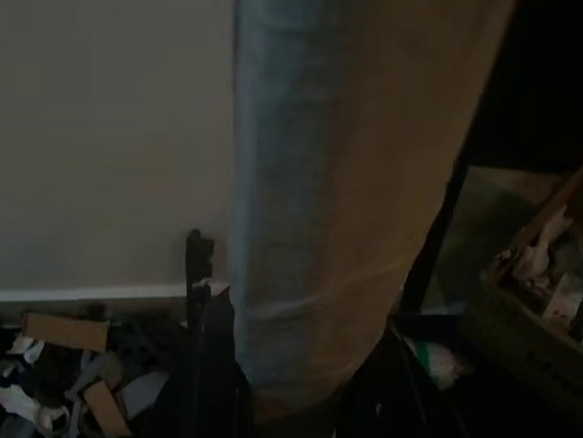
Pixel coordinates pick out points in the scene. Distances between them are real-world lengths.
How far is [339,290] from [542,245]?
680 millimetres

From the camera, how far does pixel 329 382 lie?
70 millimetres

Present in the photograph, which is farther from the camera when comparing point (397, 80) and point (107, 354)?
point (107, 354)

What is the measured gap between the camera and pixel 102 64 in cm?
37.7

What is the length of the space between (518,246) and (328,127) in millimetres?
601

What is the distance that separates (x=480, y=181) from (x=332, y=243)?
2.469ft

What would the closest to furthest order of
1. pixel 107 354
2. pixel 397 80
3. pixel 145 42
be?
pixel 397 80, pixel 145 42, pixel 107 354

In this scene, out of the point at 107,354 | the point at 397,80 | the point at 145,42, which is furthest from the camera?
the point at 107,354

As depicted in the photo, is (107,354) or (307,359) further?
(107,354)

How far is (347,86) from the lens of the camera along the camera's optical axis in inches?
2.32

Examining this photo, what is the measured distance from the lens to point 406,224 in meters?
0.065

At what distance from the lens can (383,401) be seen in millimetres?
67

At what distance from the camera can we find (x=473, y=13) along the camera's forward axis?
57 millimetres

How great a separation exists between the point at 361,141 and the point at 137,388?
24.30 inches

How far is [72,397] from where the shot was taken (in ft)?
1.989

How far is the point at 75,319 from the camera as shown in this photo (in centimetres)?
62.4

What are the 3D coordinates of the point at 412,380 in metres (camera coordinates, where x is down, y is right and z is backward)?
(0.020, 0.015, -0.067)

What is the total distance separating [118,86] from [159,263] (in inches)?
9.55

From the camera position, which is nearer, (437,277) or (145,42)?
(145,42)

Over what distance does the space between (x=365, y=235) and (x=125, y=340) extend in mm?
603

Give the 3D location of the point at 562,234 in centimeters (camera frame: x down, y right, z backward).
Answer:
(1.9, 32.6, -68.9)

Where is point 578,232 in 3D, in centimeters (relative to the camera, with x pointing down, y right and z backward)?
(1.7, 34.1, -68.4)

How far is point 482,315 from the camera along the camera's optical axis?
600 millimetres
